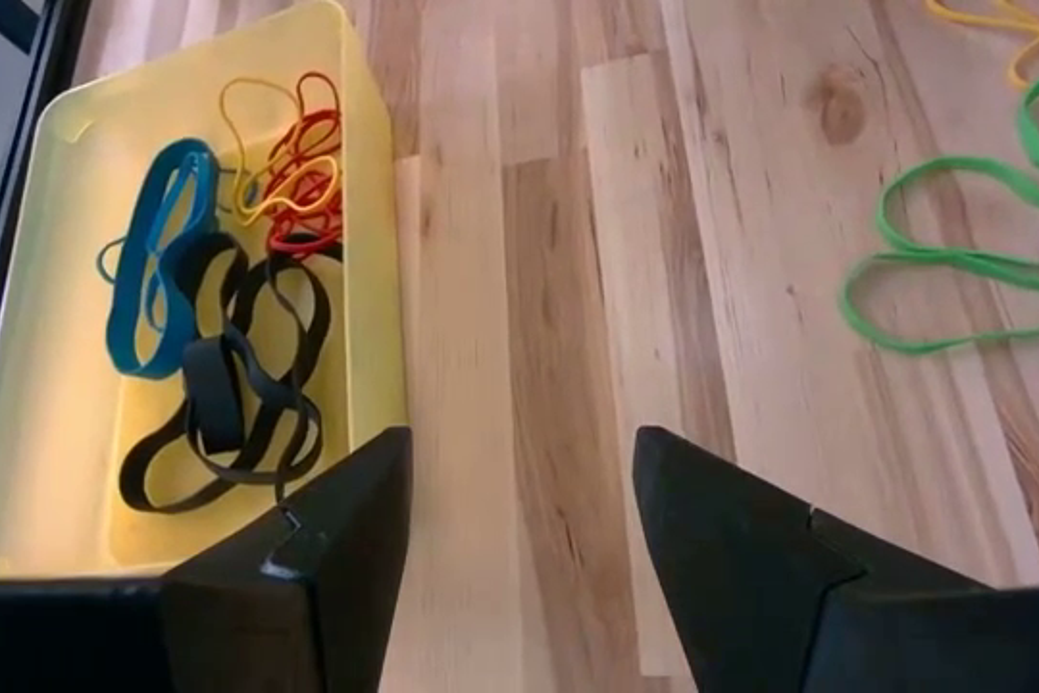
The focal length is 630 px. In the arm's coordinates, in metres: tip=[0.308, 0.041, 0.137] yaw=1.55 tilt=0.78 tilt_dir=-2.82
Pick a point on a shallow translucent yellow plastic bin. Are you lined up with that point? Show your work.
Shallow translucent yellow plastic bin: at (49, 526)
Spot straight below the gripper: (631, 534)
Offset right in the picture ≈ -0.266 m
Offset up in the picture ≈ 0.008 m
Picture right, in the arm's axes = (cos(yaw), sin(yaw)) = (cos(1.55), sin(1.55)) = (0.021, 1.000)
Picture up, in the arm's axes = (-sin(yaw), cos(yaw)) = (-1.000, 0.021)
Move = offset right × picture right + offset up × picture up = -0.266 × (0.021, 1.000) + 0.008 × (-1.000, 0.021) = (-0.014, -0.266) m
Goal = tip + move = (0.308, 0.041) + (-0.014, -0.266) = (0.294, -0.225) m
Distance to move = √((-0.014)² + (-0.266)²) = 0.266 m
Lined up (within 0.02 m)? 0.266 ≥ 0.02, so no
